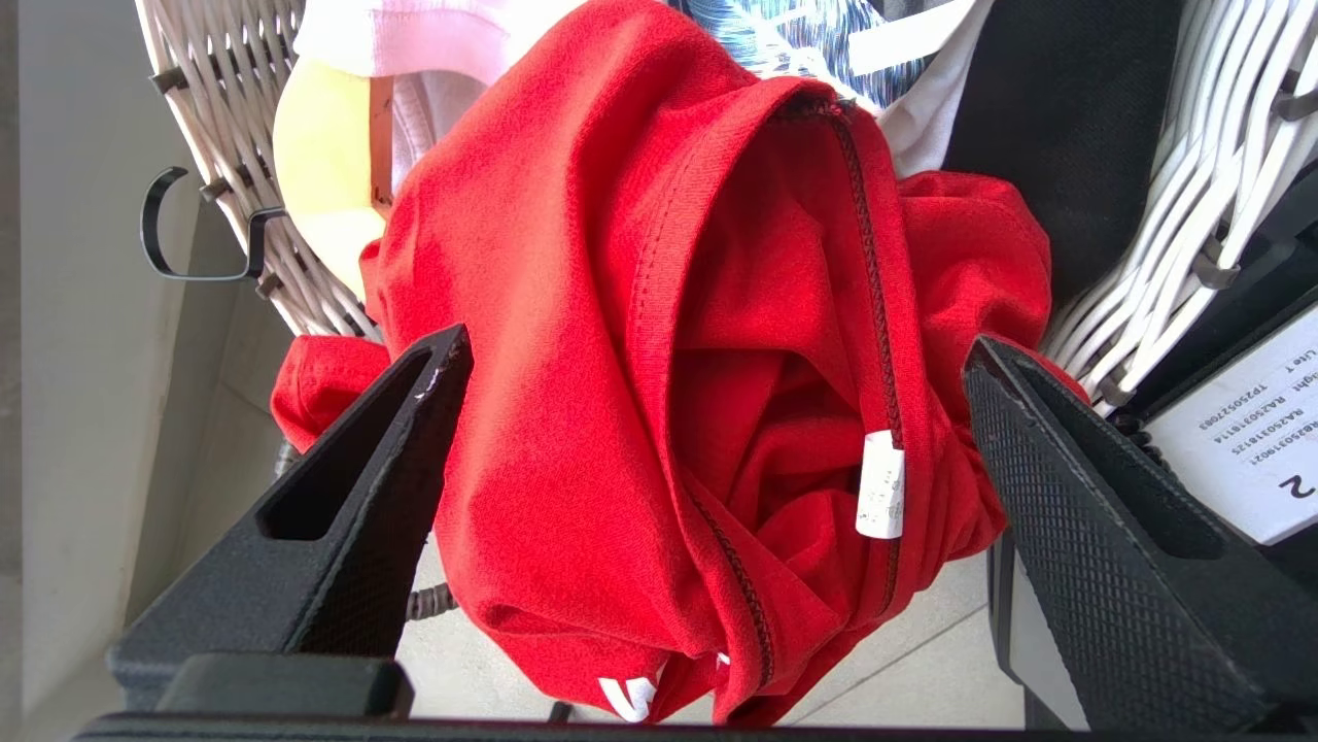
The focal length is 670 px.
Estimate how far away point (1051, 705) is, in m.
0.421
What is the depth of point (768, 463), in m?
0.178
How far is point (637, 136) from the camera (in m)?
0.157
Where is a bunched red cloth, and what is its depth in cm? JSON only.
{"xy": [618, 309], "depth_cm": 15.2}
